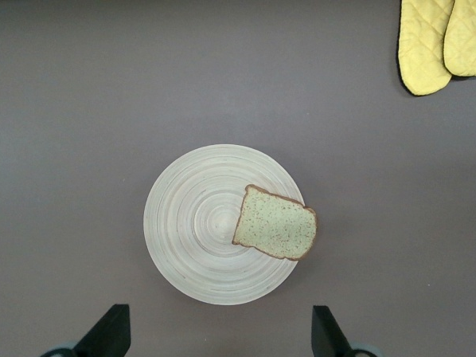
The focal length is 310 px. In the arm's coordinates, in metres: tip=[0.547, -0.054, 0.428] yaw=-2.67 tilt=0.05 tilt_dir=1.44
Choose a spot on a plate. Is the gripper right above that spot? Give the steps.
Plate: pixel (196, 197)
Spot straight below the gripper: (243, 199)
Error right in the image ≈ -0.089 m
Error up in the image ≈ 0.004 m
Image right, in the arm's axes = (cos(yaw), sin(yaw)) = (cos(-2.67), sin(-2.67)) = (-0.891, -0.454)
Image up, in the arm's axes = (-sin(yaw), cos(yaw)) = (0.454, -0.891)
Move = error right * image right + error up * image up = -0.089 * (-0.891, -0.454) + 0.004 * (0.454, -0.891) = (0.081, 0.037) m
New position = tip + move = (0.547, -0.054) + (0.081, 0.037) = (0.628, -0.017) m
Length of the move = sqrt(0.081^2 + 0.037^2) = 0.089 m
Lined up (within 0.02 m)? 0.089 >= 0.02, so no
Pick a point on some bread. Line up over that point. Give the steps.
Bread: pixel (275, 225)
Spot straight below the gripper: (243, 199)
Error right in the image ≈ 0.058 m
Error up in the image ≈ -0.045 m
Image right, in the arm's axes = (cos(yaw), sin(yaw)) = (cos(-2.67), sin(-2.67)) = (-0.891, -0.454)
Image up, in the arm's axes = (-sin(yaw), cos(yaw)) = (0.454, -0.891)
Move = error right * image right + error up * image up = 0.058 * (-0.891, -0.454) + (-0.045) * (0.454, -0.891) = (-0.072, 0.014) m
New position = tip + move = (0.547, -0.054) + (-0.072, 0.014) = (0.475, -0.040) m
Length of the move = sqrt((-0.072)^2 + 0.014^2) = 0.073 m
Lined up already (within 0.02 m)? 0.073 >= 0.02, so no
